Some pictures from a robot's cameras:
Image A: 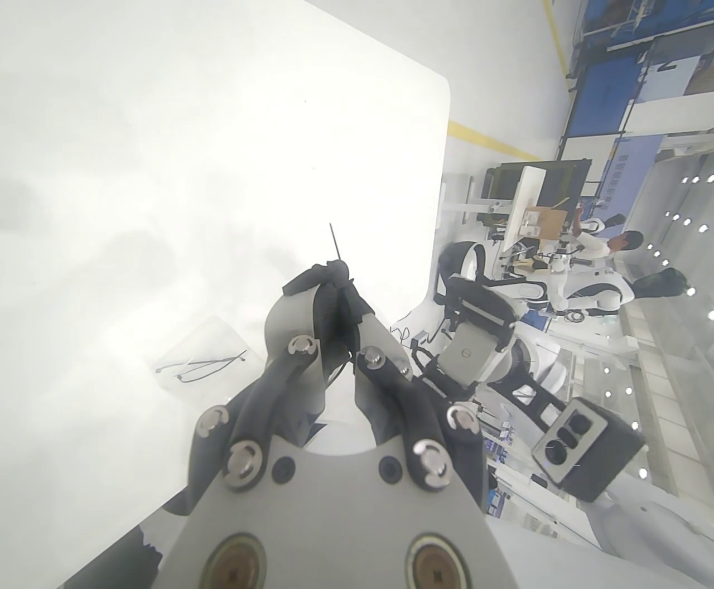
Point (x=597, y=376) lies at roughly 15.0ft from the camera.
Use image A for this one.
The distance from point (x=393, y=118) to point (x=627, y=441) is 1.8ft.
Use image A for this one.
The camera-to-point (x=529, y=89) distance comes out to 10.2ft.
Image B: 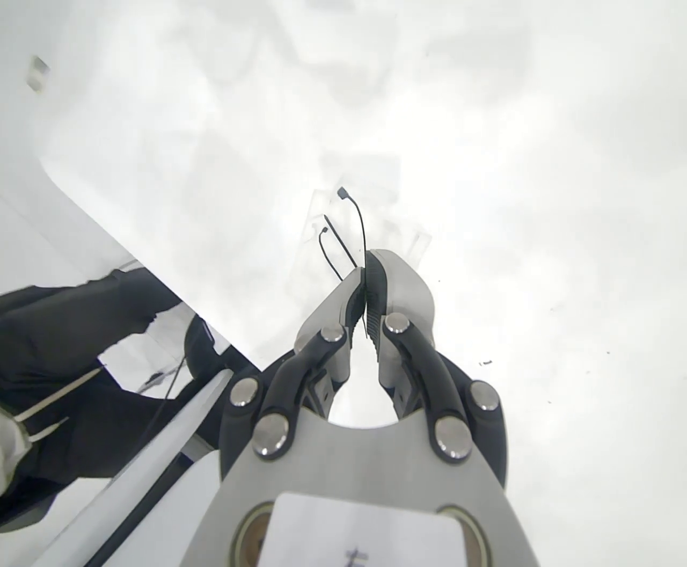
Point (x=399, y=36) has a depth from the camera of 0.6ft.
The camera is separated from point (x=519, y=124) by 0.6ft.
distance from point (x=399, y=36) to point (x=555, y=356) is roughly 1.0ft
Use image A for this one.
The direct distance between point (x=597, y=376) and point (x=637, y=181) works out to 11.2ft.
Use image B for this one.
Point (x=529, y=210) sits 0.6ft from the camera.
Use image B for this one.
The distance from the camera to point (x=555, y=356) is 0.7ft.
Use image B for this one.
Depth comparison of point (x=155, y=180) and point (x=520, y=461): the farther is point (x=520, y=461).
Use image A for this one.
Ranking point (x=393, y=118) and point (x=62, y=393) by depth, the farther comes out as point (x=393, y=118).
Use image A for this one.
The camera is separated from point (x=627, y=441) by 0.6ft.
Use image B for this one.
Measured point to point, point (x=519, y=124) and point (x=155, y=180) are 1.0ft apart.
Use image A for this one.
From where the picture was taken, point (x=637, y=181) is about 13.5ft away.
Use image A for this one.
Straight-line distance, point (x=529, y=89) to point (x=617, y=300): 9.9ft.
